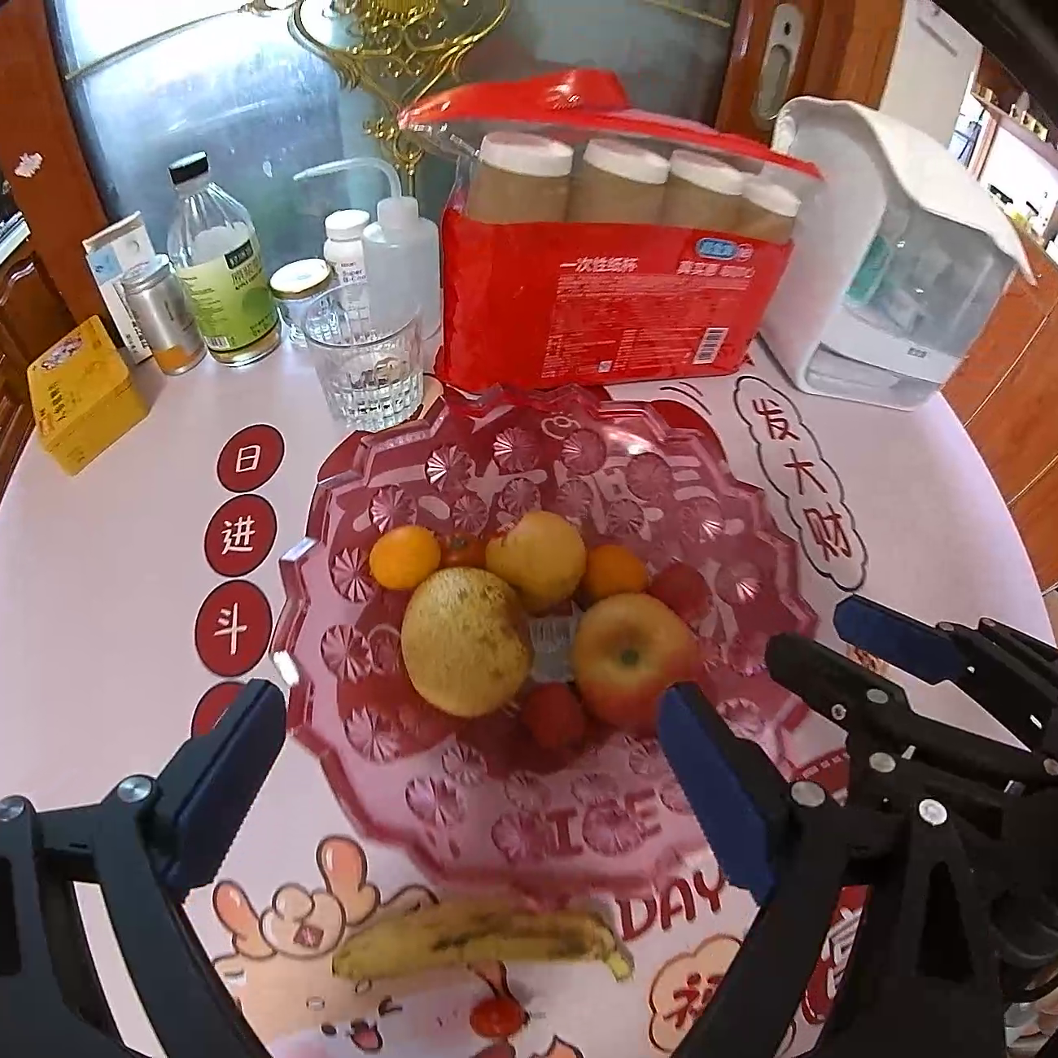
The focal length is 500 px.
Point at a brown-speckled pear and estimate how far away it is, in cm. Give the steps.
Position in the image: (467, 641)
Edge pixels: (457, 567), (474, 717)
Apparent size = sqrt((474 - 457)^2 + (717 - 567)^2) = 151 px
True size: about 7.0 cm
Depth = focal length * true size / apparent size = 500 * 7.0 / 151 = 23.2 cm
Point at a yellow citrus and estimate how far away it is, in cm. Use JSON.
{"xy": [536, 560], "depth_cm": 25.1}
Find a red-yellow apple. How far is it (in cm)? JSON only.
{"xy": [632, 657], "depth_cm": 21.8}
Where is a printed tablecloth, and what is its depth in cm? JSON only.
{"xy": [87, 619], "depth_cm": 27.9}
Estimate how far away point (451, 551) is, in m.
0.26
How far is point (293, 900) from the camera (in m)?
0.21
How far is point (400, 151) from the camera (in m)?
0.33
